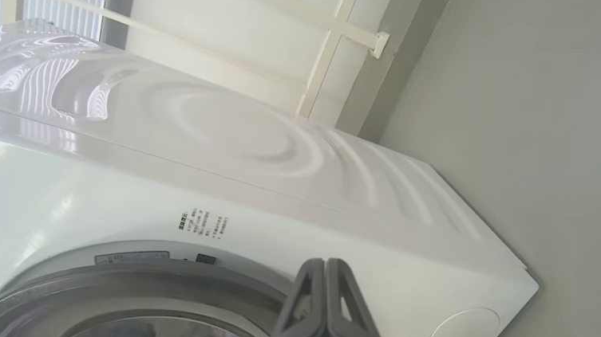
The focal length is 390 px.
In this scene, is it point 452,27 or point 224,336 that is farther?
point 452,27

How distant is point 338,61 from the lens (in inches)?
55.10

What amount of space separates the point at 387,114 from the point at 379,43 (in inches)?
9.10

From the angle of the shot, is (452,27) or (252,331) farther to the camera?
(452,27)

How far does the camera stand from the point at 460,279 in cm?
48.7

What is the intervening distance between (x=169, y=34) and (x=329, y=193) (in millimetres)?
1011

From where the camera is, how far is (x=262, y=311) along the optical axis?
16.41 inches

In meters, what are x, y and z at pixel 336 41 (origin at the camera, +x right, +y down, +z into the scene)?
(0.110, -0.394, 1.318)

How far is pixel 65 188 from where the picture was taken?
0.384 metres

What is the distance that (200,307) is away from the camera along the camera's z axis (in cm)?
41.5

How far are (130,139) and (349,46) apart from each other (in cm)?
106.4

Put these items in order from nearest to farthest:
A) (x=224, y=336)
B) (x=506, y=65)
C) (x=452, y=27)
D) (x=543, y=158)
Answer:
(x=224, y=336), (x=543, y=158), (x=506, y=65), (x=452, y=27)

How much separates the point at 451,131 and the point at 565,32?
0.945 feet

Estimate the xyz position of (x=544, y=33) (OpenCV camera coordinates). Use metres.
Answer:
(0.439, -0.244, 0.735)

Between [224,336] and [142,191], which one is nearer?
[142,191]

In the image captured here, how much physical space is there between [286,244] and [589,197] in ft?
1.405

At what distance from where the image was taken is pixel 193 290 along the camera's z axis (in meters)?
0.399

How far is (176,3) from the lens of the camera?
1291 millimetres

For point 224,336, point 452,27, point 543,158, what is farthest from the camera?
point 452,27

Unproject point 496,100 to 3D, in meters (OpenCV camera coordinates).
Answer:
(0.388, -0.134, 0.796)

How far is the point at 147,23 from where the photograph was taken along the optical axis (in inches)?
51.37

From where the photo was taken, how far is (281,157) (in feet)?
1.912

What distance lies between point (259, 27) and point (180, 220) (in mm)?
1041
